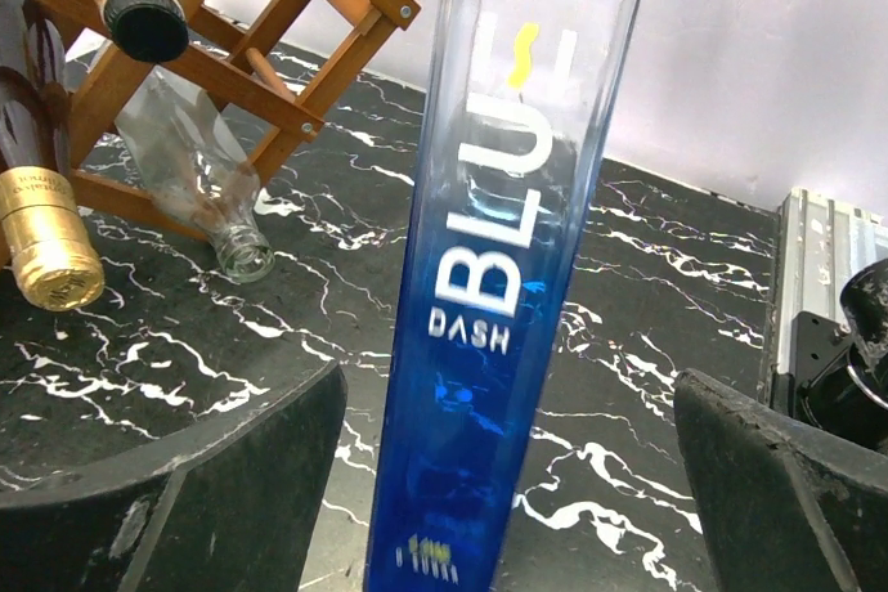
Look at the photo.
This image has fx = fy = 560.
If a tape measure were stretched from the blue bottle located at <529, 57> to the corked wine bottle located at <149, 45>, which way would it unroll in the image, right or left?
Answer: Left.
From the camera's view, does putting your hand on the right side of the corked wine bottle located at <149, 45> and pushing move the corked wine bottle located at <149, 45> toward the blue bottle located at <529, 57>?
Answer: No.
